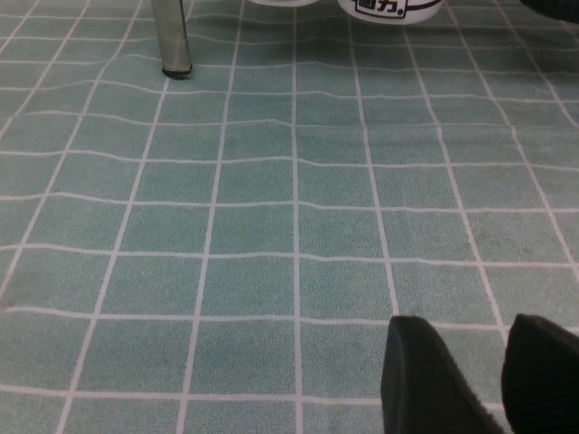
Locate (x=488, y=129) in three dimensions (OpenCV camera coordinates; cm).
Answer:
(13.9, -6.2, 39.3)

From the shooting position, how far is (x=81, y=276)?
0.283 m

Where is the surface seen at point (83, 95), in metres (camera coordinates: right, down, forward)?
(-0.160, -0.095, 0.418)

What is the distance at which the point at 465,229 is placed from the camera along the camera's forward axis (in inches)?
12.43

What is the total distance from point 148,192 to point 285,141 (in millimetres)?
102

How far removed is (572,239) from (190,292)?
0.694 feet

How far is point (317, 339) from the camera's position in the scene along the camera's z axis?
258mm

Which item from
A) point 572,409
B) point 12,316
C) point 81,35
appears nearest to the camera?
point 572,409

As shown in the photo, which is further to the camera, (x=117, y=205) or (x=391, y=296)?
(x=117, y=205)

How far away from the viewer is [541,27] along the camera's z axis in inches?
20.53

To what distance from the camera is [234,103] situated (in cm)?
41.4

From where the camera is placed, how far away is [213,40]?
0.493m

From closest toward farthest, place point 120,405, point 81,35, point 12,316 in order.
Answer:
point 120,405
point 12,316
point 81,35

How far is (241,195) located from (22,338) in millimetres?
145

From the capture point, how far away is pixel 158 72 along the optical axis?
44.7cm

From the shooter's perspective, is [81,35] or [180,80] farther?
[81,35]

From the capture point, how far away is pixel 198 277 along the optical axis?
284mm

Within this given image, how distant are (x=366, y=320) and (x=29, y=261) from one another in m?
0.182

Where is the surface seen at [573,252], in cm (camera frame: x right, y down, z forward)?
(15.3, 1.9, 30.4)

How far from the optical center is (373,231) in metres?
0.313

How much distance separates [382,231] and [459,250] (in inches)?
1.68

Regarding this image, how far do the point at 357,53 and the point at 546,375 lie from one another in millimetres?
410

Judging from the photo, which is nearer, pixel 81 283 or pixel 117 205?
pixel 81 283
